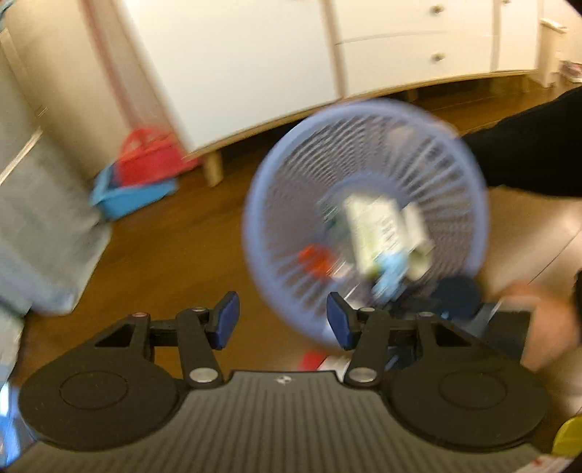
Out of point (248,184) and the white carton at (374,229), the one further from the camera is point (248,184).
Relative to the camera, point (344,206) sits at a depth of 0.387 m.
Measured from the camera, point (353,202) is 0.391 m away.
